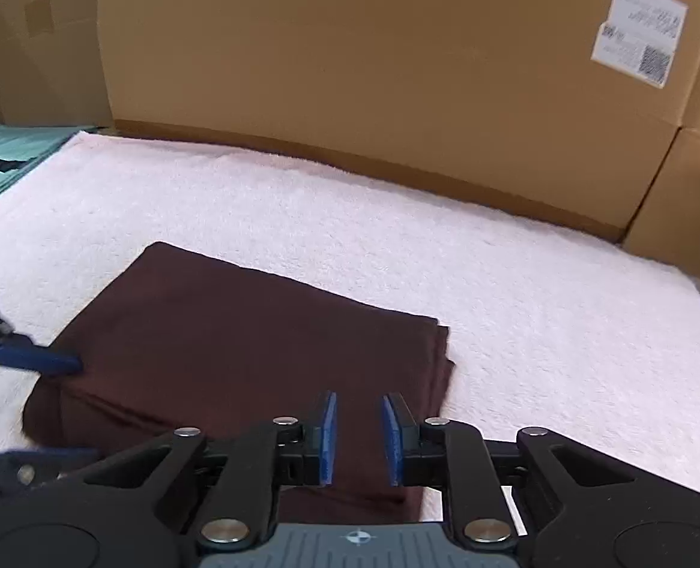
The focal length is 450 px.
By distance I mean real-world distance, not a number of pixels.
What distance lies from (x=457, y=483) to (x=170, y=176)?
432 millimetres

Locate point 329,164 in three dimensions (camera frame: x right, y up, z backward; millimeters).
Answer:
(-21, 123, -449)

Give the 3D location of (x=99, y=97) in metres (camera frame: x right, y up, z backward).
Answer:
(-0.325, 0.245, -0.481)

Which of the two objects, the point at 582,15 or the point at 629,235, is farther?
the point at 629,235

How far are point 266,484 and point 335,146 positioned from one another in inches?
15.35

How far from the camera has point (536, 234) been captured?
397 millimetres

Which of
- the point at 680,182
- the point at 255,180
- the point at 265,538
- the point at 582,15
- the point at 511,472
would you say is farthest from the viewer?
the point at 255,180

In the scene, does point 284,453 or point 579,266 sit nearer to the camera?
point 284,453

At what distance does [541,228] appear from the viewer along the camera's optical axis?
0.404m

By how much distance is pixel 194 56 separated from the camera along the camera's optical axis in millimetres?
377

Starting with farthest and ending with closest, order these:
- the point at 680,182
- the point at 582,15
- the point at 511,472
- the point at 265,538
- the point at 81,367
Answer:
1. the point at 680,182
2. the point at 582,15
3. the point at 81,367
4. the point at 511,472
5. the point at 265,538

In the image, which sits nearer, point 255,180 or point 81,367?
point 81,367

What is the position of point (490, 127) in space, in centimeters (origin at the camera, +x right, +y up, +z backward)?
(11.8, 13.3, -34.9)

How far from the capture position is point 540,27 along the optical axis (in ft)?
0.902

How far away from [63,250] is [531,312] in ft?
1.255

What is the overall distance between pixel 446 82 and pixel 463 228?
0.130 meters

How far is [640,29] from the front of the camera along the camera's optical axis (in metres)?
0.245

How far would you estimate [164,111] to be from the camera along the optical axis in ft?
1.440

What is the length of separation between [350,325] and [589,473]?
0.198m

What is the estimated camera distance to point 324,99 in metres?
0.382

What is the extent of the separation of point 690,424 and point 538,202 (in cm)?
24.4

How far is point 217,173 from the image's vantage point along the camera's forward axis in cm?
43.3

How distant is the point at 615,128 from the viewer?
0.304 m
